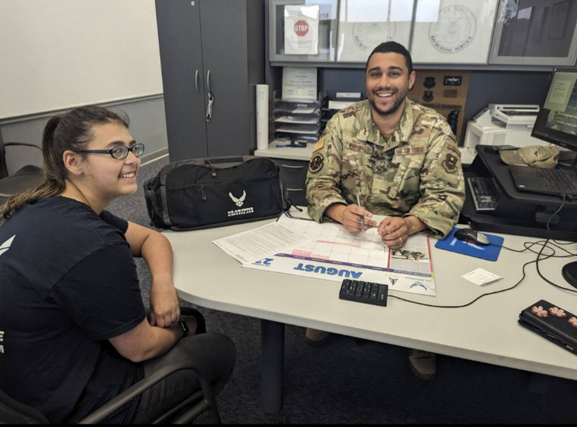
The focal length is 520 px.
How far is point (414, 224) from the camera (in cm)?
161.8
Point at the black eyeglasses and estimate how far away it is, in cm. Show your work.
Pixel: (119, 151)
Endpoints: (75, 152), (144, 150)
Apparent size = sqrt((144 - 75)^2 + (152 - 150)^2) = 69 px
True size ≈ 17.4 cm
Distance from the camera = focal length * true size / apparent size = 520 * 17.4 / 69 = 131.1 cm
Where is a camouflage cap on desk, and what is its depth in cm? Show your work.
Pixel: (532, 156)
Endpoints: (499, 156), (558, 156)
Apparent size = 558 - 499 = 59 px
True size ≈ 21.9 cm
Distance from the camera = focal length * true size / apparent size = 520 * 21.9 / 59 = 193.0 cm
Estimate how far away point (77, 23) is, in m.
3.334
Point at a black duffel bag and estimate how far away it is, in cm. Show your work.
Pixel: (216, 192)
Endpoints: (146, 200), (285, 186)
Apparent size = sqrt((285 - 146)^2 + (200 - 186)^2) = 140 px
True size ≈ 44.8 cm
Distance from the camera = focal length * true size / apparent size = 520 * 44.8 / 140 = 166.4 cm
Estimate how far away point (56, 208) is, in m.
1.206
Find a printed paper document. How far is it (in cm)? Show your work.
Pixel: (353, 256)
Endpoints: (244, 263), (431, 268)
Apparent size = sqrt((431 - 244)^2 + (268 - 263)^2) = 187 px
True size ≈ 53.5 cm
Distance from the camera = focal length * true size / apparent size = 520 * 53.5 / 187 = 148.8 cm
